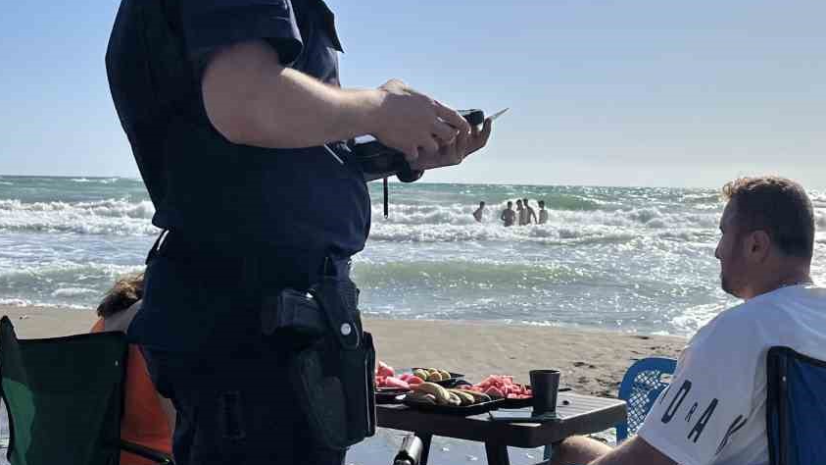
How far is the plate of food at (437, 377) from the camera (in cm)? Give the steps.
Edge pixels: (410, 373), (465, 381)
True size: about 18.3 cm
Size in pixels = sqrt((465 - 410)^2 + (381 - 373)^2) = 56 px
Focal length: about 1110 px
Distance from the camera = focal length * true size / size in pixels = 1110 * 18.3 / 56 = 362.7 cm
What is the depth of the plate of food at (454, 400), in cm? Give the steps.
Edge pixels: (404, 394), (501, 405)
True size: about 28.2 cm
Size in pixels = sqrt((501 - 404)^2 + (405 - 394)^2) = 98 px
Distance from the camera = focal length * true size / size in pixels = 1110 * 28.2 / 98 = 319.4 cm
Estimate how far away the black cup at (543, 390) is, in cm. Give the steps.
Edge pixels: (544, 368), (544, 416)
True size: about 14.0 cm
Size in pixels = 416 - 368 = 48 px
Distance from the camera = focal length * true size / size in pixels = 1110 * 14.0 / 48 = 323.8 cm
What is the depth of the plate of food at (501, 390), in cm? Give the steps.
Edge pixels: (474, 384), (529, 402)
True size: about 18.2 cm
Size in pixels = sqrt((529 - 474)^2 + (402 - 384)^2) = 58 px
Distance from the camera = focal length * true size / size in pixels = 1110 * 18.2 / 58 = 348.3 cm
